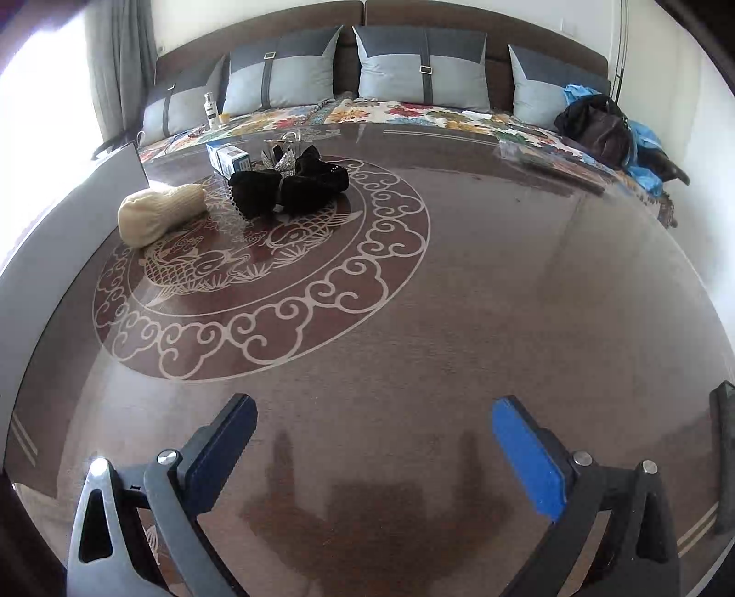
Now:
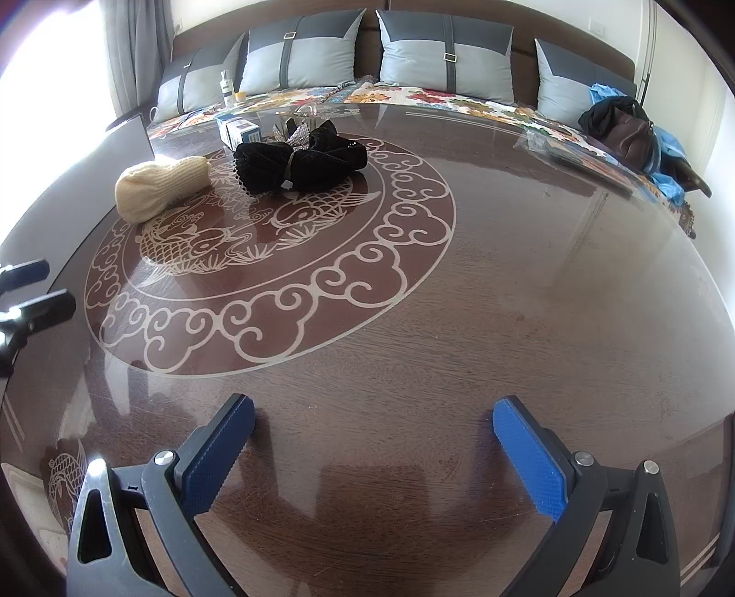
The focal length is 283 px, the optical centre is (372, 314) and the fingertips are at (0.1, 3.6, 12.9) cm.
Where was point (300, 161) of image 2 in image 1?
[289, 187]
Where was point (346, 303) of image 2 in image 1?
[336, 310]
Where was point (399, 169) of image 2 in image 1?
[378, 188]
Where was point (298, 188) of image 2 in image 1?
[288, 211]
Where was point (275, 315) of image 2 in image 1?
[276, 324]
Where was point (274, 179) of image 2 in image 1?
[266, 204]
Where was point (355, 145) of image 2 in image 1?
[338, 169]
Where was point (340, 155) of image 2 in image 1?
[325, 179]
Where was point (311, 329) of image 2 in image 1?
[308, 333]
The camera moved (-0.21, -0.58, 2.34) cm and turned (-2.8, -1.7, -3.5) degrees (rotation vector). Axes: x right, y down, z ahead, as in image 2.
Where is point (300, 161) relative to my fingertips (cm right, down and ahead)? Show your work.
Same point in image 1: (289, 187)
Lens distortion: too large to triangulate
Depth ≈ 18.7 cm
Right of the camera ≈ -5.5 cm
Down from the camera ≈ -11.7 cm
From the fingertips = (right, down, depth) − fingertips = (-5.5, -11.7, 18.7) − (0.1, 3.6, 12.9) = (-5.6, -15.3, 5.8) cm
Would closing now pinch that exact spot? no
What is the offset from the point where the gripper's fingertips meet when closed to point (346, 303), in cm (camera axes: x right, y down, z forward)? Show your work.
Same point in image 1: (336, 310)
Lens distortion: small
With the camera's turn undone = (336, 310) rotated by (2.8, 1.7, 3.5) degrees = (345, 294)
Disparity in y = 294 − 303 = -9 px, too small to triangulate
Depth ≈ 14.6 cm
Right of the camera = (x − centre x) × depth ÷ focal length = (346 − 372) × 14.6 ÷ 283 = -1.3 cm
Down from the camera = (y − centre y) × depth ÷ focal length = (303 − 314) × 14.6 ÷ 283 = -0.6 cm
From the fingertips = (right, down, depth) − fingertips = (-1.3, -0.6, 14.6) − (0.1, 3.6, 12.9) = (-1.4, -4.2, 1.7) cm
Would closing now pinch that exact spot? no
